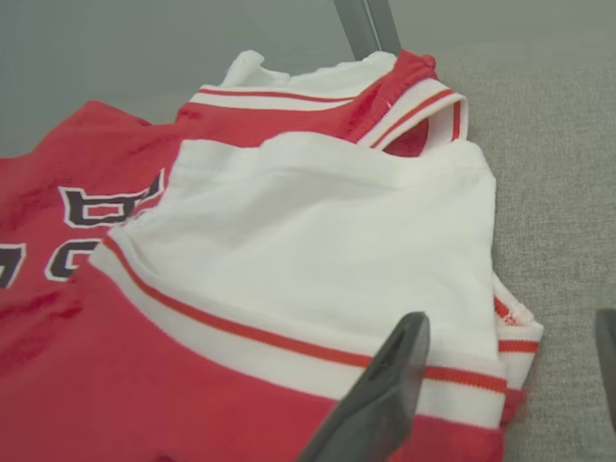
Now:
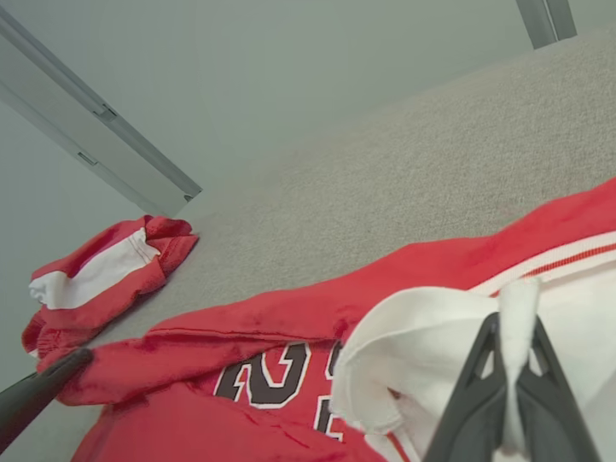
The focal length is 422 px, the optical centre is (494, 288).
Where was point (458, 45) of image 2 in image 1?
[271, 44]
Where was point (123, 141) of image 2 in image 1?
out of view
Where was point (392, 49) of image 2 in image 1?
[189, 32]
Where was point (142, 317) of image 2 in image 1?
out of view
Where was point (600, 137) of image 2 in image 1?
hidden
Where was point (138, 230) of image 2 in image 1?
out of view
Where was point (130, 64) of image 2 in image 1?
out of view
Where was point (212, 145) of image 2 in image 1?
out of view
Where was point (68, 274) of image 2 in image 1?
out of view
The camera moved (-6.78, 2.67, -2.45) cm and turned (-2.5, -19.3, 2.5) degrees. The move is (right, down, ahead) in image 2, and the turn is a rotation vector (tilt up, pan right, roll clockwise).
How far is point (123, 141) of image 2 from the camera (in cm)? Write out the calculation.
Same point in image 1: out of view, so can't triangulate
Estimated depth ≈ 101.7 cm
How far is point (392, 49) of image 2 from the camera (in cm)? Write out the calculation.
Same point in image 1: (189, 32)
Lens distortion: too large to triangulate
Estimated depth ≈ 73.2 cm
